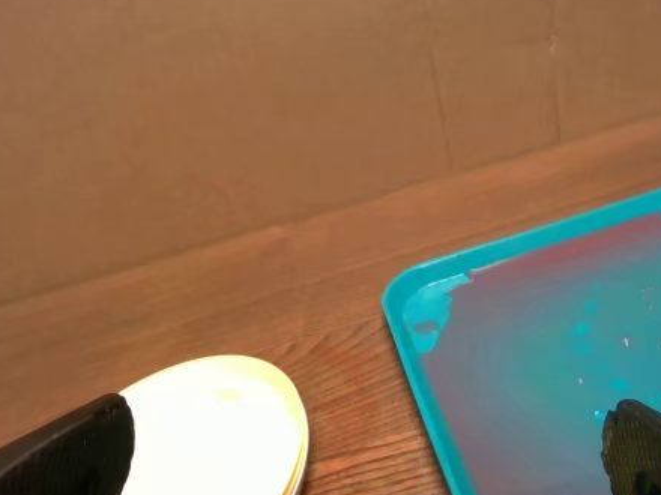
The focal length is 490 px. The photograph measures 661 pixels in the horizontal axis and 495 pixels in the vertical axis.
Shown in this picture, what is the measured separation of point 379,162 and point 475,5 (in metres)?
0.210

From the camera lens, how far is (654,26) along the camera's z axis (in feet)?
1.825

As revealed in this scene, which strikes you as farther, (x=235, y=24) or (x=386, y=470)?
(x=235, y=24)

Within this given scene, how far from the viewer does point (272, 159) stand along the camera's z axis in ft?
1.983

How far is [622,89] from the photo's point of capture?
1.924ft

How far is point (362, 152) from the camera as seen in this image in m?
0.606

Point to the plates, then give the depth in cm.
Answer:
(212, 437), 33.5 cm

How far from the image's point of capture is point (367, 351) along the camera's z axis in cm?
37.2

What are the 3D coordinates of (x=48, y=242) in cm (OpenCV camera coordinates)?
(-34.9, -0.6, 63.6)

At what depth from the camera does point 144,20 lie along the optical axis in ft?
1.755

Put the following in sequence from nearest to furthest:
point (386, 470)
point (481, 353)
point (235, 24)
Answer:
point (386, 470) < point (481, 353) < point (235, 24)

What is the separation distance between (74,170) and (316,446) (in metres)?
0.466

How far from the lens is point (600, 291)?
1.133 feet

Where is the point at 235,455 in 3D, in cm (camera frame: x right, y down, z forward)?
(-6.0, 13.3, 31.6)

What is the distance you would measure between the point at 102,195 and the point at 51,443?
23.39 inches

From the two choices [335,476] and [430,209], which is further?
[430,209]

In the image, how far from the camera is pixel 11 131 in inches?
22.76

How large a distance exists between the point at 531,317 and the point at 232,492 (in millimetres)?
231
